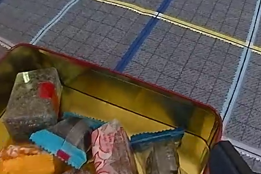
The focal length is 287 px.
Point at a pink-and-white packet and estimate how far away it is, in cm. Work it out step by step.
Pixel: (115, 156)
Edge pixels: (93, 164), (133, 155)
Apparent size = sqrt((133 - 93)**2 + (164 - 155)**2) = 41 px
Real size ~ 2.6 cm
Depth = focal length * real size / apparent size = 287 * 2.6 / 41 = 18.2 cm
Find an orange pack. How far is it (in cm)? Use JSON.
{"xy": [24, 168], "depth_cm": 17.8}
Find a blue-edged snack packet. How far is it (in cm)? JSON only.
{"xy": [161, 166], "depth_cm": 17.6}
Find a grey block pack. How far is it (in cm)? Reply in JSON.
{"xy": [34, 103], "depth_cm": 20.9}
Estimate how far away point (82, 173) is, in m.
0.17
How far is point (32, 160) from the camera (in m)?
0.18
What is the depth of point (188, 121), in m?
0.20
